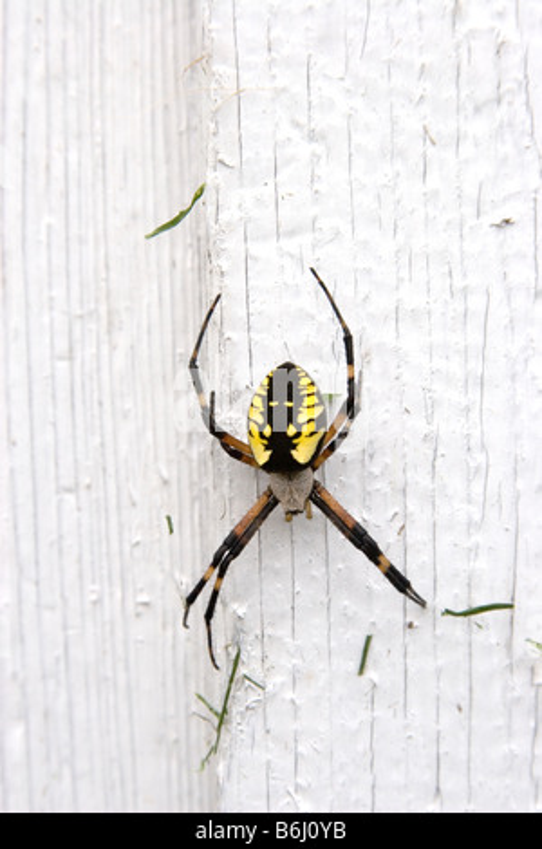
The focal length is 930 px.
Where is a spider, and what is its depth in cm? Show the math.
Position in the image: (288, 463)
Edges: (215, 665), (313, 271)
Span in pixels = √((313 − 215)² + (665 − 271)²) = 406 px
Actual span ≈ 6.6 cm
Distance from the camera = focal length × actual span / span in pixels = 930 × 6.6 / 406 = 15.1 cm
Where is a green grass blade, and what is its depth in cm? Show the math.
Position in the image: (477, 609)
Edges: (441, 615), (512, 606)
Span in pixels = √((512 − 441)² + (615 − 606)²) = 72 px
Actual span ≈ 1.2 cm
Distance from the camera = focal length × actual span / span in pixels = 930 × 1.2 / 72 = 15.5 cm
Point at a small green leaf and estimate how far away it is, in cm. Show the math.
Position in the image: (223, 710)
Edges: (203, 768), (237, 649)
Span in pixels = √((237 − 203)² + (768 − 649)²) = 124 px
Actual span ≈ 2.1 cm
Distance from the camera = focal length × actual span / span in pixels = 930 × 2.1 / 124 = 15.8 cm
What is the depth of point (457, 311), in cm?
15.0
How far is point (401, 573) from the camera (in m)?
0.154
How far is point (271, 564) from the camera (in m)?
0.157
